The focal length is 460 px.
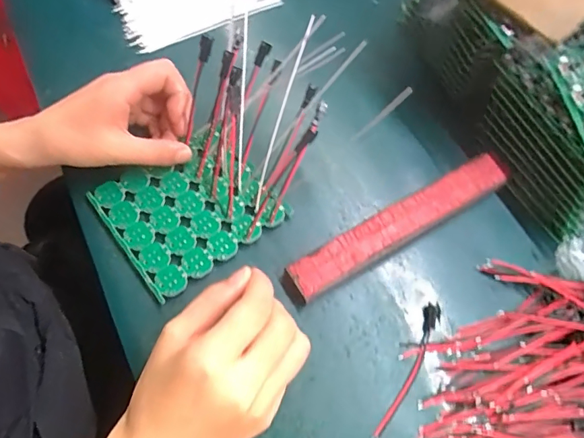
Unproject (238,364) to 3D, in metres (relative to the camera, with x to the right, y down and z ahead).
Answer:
(-0.029, 0.078, 0.244)

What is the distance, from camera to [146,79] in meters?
0.325

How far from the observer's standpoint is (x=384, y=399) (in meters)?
0.308

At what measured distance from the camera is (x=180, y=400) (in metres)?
0.237

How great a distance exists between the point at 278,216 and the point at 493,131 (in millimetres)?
187

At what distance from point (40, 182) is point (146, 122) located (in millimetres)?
495

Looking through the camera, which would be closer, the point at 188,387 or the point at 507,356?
the point at 188,387

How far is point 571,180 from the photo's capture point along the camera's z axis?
1.092ft

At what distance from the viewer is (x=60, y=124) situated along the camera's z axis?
32.7 cm

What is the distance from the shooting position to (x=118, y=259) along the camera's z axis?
13.38 inches

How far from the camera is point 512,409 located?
0.969 ft

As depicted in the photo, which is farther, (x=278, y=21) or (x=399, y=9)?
(x=278, y=21)

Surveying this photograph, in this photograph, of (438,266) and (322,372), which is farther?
(438,266)

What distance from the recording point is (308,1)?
495mm

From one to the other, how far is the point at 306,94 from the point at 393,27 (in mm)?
166

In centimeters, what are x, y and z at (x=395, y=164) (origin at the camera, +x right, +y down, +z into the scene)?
(8.9, -4.7, 39.6)

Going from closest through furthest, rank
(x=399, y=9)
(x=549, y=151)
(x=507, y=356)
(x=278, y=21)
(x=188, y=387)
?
(x=188, y=387) → (x=507, y=356) → (x=549, y=151) → (x=399, y=9) → (x=278, y=21)

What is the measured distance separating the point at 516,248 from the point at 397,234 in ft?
0.331

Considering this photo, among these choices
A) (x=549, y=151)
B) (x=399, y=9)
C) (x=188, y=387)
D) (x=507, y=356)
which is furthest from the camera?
(x=399, y=9)

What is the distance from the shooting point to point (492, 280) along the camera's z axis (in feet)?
1.139

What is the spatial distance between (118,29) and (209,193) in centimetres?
20.3

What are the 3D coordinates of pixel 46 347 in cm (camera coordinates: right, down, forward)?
(-21.1, 11.0, 38.7)

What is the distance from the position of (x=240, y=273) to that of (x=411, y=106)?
27.1cm
